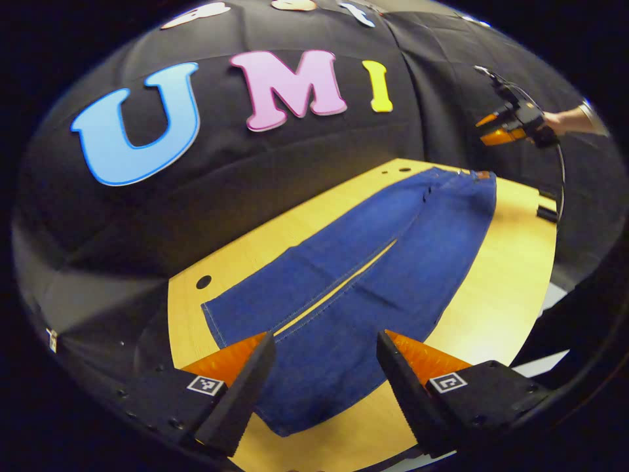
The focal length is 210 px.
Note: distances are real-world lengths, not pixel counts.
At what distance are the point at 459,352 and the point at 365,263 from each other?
0.245 m

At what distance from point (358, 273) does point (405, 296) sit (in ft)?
0.327

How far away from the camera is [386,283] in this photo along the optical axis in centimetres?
32.6

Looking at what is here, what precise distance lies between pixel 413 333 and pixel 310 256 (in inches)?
10.52

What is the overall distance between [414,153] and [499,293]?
2.800 feet

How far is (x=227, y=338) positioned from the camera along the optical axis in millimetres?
300

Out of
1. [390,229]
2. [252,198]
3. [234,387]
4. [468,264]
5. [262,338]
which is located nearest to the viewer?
[234,387]

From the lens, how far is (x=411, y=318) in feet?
0.846

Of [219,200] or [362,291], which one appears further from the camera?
[219,200]

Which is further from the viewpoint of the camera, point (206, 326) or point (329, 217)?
point (329, 217)

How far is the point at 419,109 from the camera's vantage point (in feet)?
2.431

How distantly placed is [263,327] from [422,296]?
263mm

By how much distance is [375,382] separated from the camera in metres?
0.189

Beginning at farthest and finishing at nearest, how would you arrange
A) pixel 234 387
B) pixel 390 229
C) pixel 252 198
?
1. pixel 252 198
2. pixel 390 229
3. pixel 234 387

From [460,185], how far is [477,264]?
1.259 feet

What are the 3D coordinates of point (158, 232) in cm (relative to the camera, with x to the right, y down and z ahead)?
(-40.7, -1.3, 43.5)

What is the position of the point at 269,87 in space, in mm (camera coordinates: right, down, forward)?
(-118, -424, 393)

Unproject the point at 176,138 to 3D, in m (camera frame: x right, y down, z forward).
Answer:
(-0.303, -0.241, 0.337)

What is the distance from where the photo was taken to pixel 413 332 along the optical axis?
0.778 feet

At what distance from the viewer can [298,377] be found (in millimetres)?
219

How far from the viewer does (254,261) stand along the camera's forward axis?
478mm

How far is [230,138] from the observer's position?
0.423m

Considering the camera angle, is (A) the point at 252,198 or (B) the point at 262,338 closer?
(B) the point at 262,338
